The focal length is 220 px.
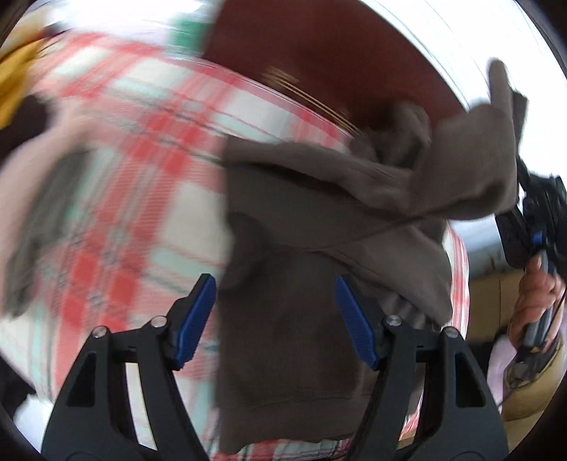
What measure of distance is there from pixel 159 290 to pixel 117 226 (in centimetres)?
8.3

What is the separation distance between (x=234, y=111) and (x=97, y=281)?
0.296 m

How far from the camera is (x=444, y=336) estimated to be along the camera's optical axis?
0.060 metres

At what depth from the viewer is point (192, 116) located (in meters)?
0.266

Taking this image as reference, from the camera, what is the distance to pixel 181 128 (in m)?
0.253

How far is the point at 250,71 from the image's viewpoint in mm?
350

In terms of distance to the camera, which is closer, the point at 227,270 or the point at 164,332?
the point at 164,332

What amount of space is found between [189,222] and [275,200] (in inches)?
4.08

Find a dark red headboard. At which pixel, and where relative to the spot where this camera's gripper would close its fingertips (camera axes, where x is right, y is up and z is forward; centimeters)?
(347,60), offset (12.6, 33.3, 16.0)

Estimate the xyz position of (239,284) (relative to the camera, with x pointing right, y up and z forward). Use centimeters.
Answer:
(-4.3, -6.3, 23.4)

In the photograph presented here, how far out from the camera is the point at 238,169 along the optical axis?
26.2 centimetres

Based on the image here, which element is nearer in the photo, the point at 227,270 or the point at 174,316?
the point at 174,316

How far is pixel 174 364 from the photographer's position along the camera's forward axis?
6.1cm

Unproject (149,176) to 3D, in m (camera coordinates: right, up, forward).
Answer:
(-0.149, 0.059, 0.217)

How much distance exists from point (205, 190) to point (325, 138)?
0.793 ft

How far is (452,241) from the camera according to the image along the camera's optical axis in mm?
528

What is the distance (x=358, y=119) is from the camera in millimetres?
389

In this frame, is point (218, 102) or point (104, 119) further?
point (218, 102)

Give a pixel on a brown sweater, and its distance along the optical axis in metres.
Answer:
(304, 227), 0.259 metres
